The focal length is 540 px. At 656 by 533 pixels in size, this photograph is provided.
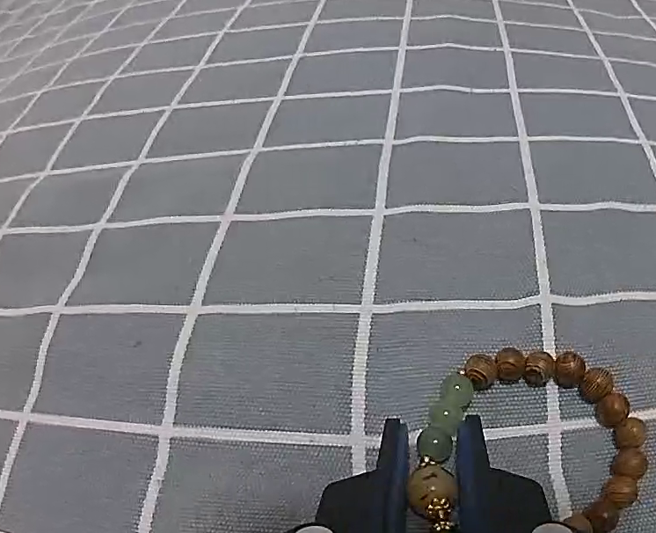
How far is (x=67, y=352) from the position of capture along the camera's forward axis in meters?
0.150

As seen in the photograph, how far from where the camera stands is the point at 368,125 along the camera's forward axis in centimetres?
20.1

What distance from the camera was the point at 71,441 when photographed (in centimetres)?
13.1

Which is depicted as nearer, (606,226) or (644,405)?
(644,405)

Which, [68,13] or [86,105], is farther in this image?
[68,13]

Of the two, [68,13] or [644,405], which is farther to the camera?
[68,13]

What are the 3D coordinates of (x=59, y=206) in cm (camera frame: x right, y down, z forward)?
(-10.8, -2.5, 19.6)

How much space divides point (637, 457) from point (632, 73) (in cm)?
19.4

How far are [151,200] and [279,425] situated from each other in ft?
0.336

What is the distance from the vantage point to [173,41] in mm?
279

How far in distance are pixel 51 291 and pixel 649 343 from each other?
186 millimetres

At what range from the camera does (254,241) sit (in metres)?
0.168

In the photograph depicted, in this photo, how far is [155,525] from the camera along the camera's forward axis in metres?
0.114

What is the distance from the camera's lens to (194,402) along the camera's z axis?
0.134 metres

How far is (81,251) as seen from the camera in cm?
17.7

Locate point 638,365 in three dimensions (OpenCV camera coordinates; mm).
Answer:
(80, 25, 122)

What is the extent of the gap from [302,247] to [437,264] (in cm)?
4.1
